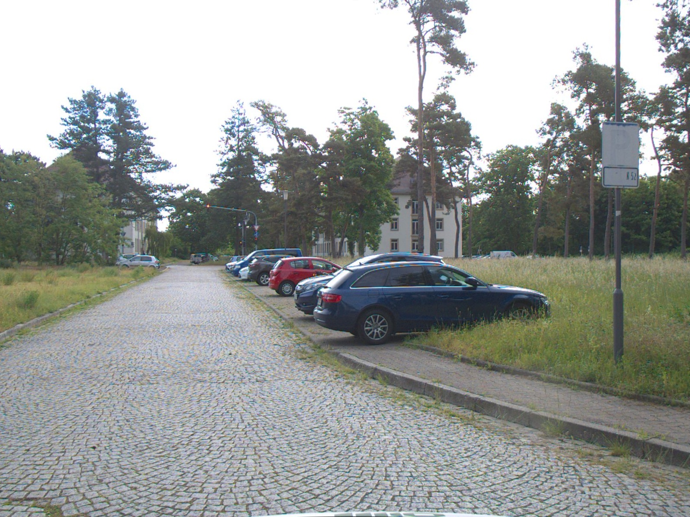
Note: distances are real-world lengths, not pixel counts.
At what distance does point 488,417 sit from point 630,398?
1.63m

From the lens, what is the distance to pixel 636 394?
7.41 meters

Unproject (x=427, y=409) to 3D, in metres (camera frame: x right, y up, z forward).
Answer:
(0.87, -1.53, 7.40)

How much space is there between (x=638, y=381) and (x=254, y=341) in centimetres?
771

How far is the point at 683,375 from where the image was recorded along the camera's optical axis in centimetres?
749

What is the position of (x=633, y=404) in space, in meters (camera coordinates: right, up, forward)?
(3.00, -1.44, 7.20)

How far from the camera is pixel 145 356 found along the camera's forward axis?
11.3 metres

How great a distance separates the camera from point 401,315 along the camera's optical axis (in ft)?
41.8

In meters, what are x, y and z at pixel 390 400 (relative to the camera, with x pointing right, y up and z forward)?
(0.51, -1.52, 7.81)

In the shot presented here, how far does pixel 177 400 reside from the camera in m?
7.71

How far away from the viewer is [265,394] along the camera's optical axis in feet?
26.5

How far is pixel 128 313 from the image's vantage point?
783 inches

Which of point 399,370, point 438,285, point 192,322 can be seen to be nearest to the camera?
point 399,370

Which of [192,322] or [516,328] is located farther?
[192,322]

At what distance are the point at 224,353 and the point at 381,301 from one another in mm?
2944

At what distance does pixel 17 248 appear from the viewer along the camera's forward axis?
6291 centimetres

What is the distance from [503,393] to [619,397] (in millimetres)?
1226

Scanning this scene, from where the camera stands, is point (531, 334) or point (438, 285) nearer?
point (531, 334)

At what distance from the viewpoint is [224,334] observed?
14.4m

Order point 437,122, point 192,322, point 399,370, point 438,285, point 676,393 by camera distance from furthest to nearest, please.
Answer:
point 437,122 > point 192,322 > point 438,285 > point 399,370 > point 676,393

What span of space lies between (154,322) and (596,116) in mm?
65447

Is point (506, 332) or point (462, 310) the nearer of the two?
point (506, 332)

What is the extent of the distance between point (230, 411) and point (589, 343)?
4749mm
